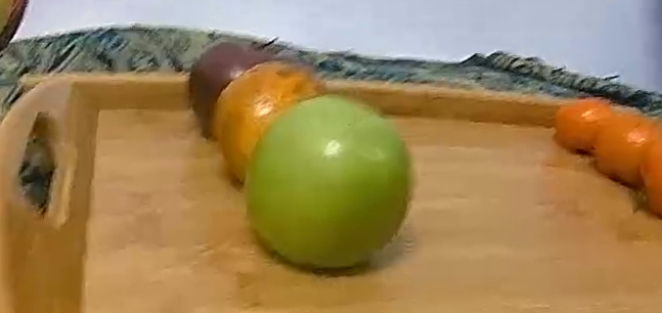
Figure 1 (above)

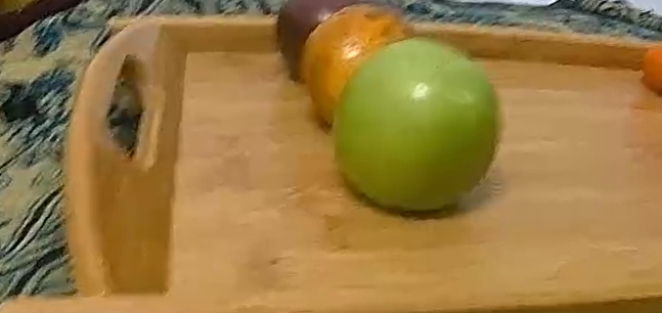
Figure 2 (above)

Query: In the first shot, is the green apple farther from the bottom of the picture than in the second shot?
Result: no
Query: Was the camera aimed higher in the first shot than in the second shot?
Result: yes
